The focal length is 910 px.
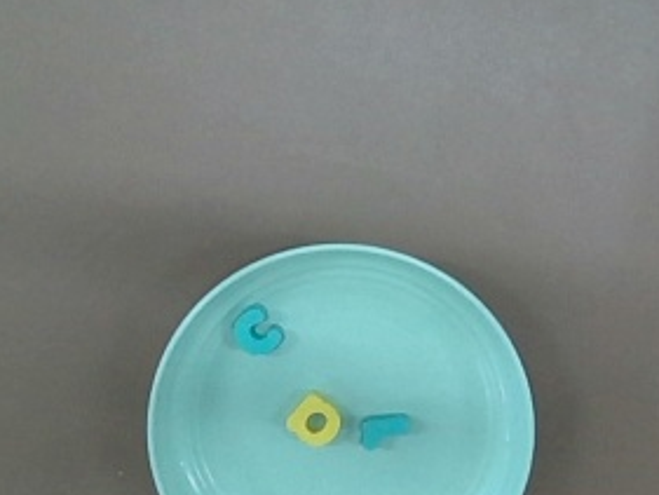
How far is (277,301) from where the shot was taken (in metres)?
0.483

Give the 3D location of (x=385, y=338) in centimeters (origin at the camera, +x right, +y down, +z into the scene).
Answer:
(3.0, 4.8, 48.3)

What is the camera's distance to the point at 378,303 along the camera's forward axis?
48.0 centimetres

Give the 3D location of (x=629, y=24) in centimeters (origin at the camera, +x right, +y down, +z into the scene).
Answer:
(15.6, -11.6, 45.8)

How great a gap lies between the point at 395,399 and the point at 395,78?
0.170 meters

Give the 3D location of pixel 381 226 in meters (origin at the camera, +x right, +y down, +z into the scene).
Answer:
(0.028, -0.011, 0.481)

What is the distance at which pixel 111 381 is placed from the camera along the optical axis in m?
0.501

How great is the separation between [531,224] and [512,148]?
0.041 metres

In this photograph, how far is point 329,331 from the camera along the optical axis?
48.4 cm

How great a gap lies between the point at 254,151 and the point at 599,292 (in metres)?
0.198

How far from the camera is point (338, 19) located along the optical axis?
18.37 inches

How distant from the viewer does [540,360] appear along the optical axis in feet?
1.593

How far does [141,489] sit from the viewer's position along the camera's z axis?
20.02 inches

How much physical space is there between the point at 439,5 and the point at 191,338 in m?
0.214

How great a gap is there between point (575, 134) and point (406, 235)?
0.103m

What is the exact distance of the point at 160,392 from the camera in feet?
1.558

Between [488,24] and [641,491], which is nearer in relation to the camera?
[488,24]

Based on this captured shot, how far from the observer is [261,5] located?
46.8 centimetres

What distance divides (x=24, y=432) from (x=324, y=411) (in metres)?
0.165
